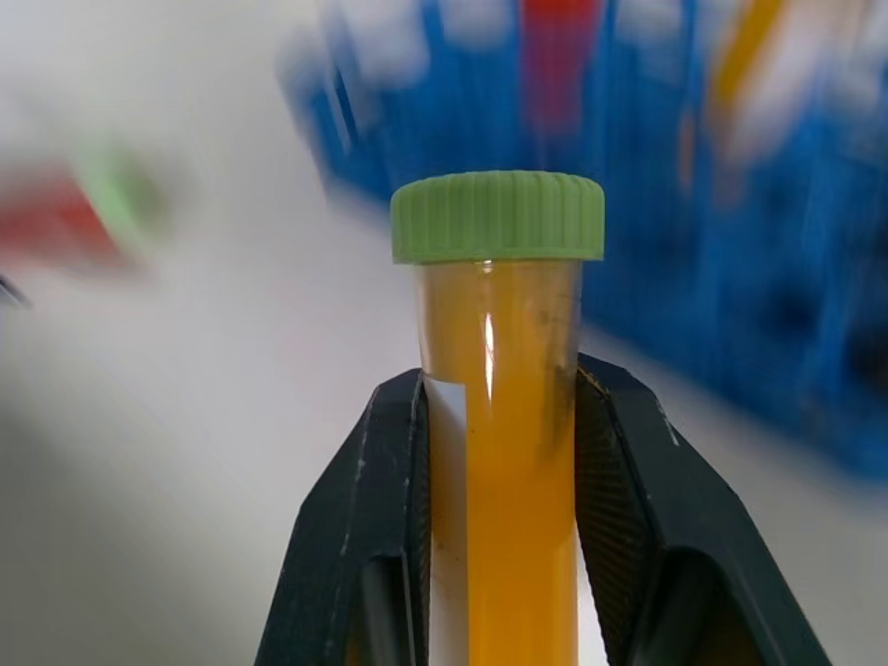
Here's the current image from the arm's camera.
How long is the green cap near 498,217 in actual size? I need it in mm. close to 31 mm
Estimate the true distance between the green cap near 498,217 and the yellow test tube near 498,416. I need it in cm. About 2.8 cm.
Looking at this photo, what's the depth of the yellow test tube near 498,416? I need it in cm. Somewhere near 7.8 cm.
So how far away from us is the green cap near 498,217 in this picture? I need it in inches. Its depth is about 2.9 in.
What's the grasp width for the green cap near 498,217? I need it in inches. Close to 0.5 in.
